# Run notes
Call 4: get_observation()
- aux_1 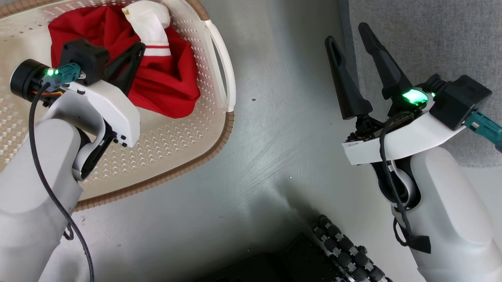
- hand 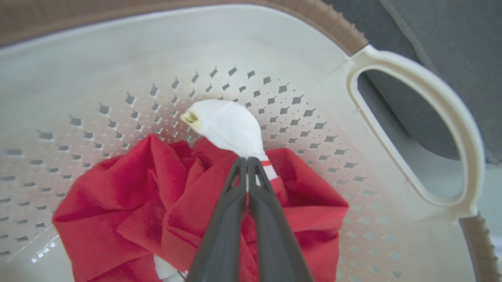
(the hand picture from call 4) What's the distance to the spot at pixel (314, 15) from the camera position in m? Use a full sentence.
Relative to the camera, the spot at pixel (314, 15) sits at a depth of 0.09m.
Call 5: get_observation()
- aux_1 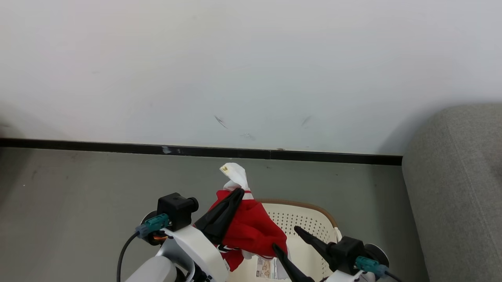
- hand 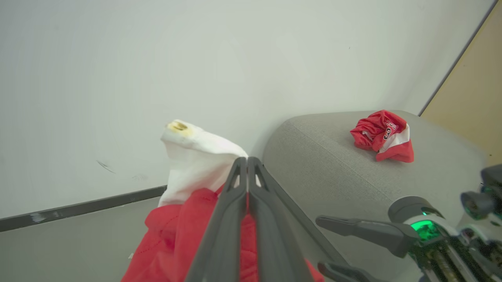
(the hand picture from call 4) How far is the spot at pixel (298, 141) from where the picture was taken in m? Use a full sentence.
Seen from the camera, the spot at pixel (298, 141) lies at a depth of 0.15m.
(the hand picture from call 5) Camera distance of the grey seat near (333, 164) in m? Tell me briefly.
The depth of the grey seat near (333, 164) is 0.53m.
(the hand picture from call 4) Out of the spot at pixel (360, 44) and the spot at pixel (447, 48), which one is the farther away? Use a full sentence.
Ranking the spot at pixel (360, 44) and the spot at pixel (447, 48) by depth, the farther comes out as the spot at pixel (447, 48).
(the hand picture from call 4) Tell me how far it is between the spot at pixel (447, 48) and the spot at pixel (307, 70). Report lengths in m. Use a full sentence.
The spot at pixel (447, 48) and the spot at pixel (307, 70) are 0.23m apart.
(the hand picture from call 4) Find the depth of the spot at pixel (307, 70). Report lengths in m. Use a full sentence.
The spot at pixel (307, 70) has a depth from the camera of 0.12m.
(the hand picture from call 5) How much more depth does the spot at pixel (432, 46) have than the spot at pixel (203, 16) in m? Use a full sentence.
The front-to-back separation from the spot at pixel (203, 16) back to the spot at pixel (432, 46) is 0.57m.
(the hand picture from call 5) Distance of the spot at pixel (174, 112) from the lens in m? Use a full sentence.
The camera sees the spot at pixel (174, 112) at a depth of 0.53m.
